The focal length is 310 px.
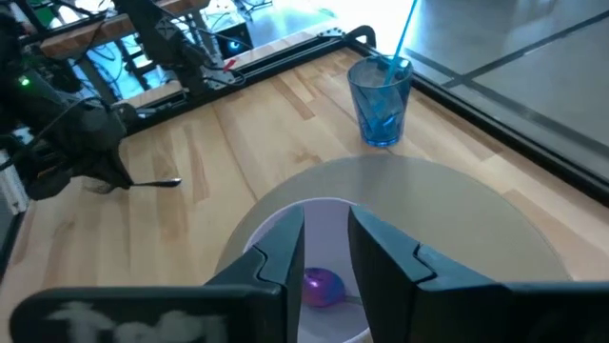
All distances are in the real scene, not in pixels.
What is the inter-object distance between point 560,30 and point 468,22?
0.62 m

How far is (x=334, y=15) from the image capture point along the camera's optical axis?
313.2 centimetres

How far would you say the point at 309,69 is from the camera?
27.77 inches

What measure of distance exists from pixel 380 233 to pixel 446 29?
2903 millimetres

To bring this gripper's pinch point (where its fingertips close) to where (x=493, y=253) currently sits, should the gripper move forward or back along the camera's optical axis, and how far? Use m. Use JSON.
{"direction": "forward", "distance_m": 0.224}

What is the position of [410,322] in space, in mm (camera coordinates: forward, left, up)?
(66, -23, -33)

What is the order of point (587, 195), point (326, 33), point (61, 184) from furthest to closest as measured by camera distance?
point (326, 33)
point (61, 184)
point (587, 195)

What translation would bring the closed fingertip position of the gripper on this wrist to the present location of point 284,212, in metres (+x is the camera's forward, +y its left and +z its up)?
(0.229, 0.031, -0.028)

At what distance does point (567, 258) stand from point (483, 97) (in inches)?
69.95

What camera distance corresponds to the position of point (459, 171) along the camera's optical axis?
0.42m

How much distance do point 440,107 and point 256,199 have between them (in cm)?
34.1

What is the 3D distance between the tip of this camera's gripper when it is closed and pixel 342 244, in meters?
0.25

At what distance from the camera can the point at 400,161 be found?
1.492ft

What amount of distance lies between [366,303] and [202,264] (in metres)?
0.35

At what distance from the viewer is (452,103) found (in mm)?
503

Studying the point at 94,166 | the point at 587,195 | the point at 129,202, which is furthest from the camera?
the point at 129,202

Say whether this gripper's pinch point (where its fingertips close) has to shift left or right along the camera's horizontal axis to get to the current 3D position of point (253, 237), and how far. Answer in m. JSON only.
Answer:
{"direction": "left", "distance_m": 0.062}

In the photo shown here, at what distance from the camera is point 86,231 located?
48.3 centimetres

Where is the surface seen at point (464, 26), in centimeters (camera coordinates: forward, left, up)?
(246.8, -129.5, 114.7)

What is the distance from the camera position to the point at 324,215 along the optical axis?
33.6 centimetres

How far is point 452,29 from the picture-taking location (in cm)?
247.1

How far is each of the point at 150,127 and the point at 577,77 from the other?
225.3cm

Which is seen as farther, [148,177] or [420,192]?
[148,177]

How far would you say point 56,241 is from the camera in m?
0.48

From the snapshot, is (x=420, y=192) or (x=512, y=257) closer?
(x=512, y=257)

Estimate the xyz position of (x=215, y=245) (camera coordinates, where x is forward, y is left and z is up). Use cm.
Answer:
(41.5, 11.7, -10.1)

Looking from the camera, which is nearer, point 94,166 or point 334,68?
point 94,166
